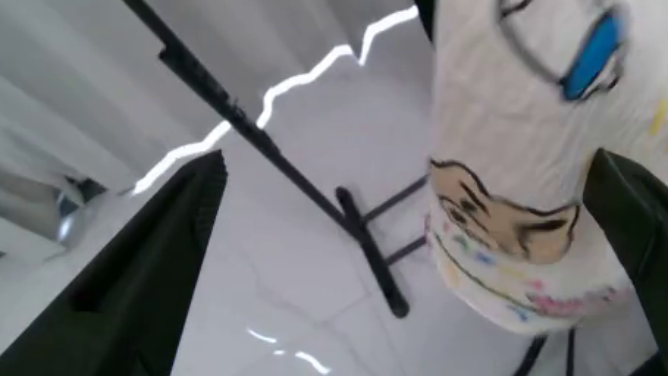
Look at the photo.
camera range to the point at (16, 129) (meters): 1.44
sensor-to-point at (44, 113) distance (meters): 1.44
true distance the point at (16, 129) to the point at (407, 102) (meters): 1.15
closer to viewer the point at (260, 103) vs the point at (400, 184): point at (400, 184)
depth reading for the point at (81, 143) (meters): 1.56
